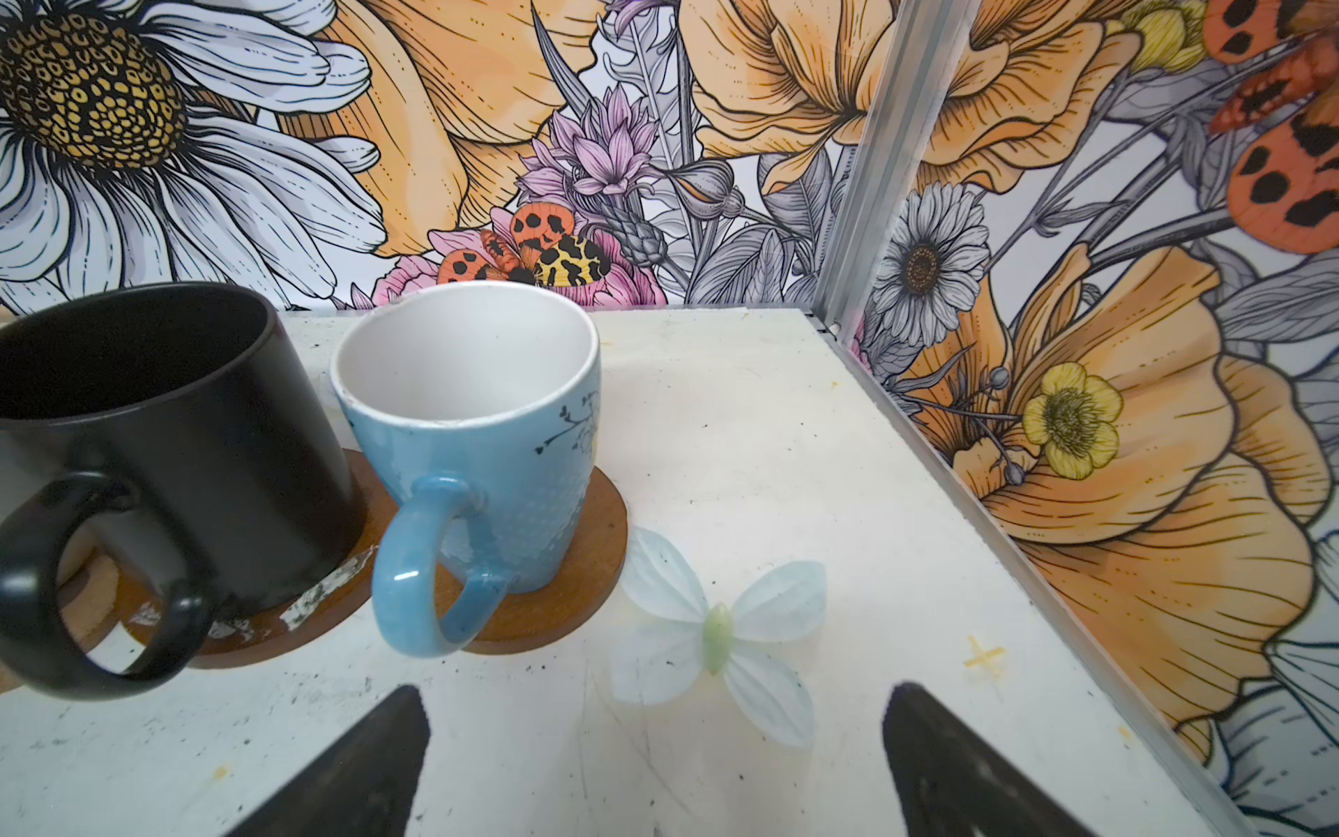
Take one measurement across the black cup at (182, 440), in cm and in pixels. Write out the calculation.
Real span ≈ 13.2 cm
Opposite edges: (182, 283), (182, 666)
Apparent span = 666 - 283 = 383 px
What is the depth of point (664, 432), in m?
0.31
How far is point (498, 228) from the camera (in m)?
0.40
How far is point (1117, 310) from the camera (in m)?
0.26
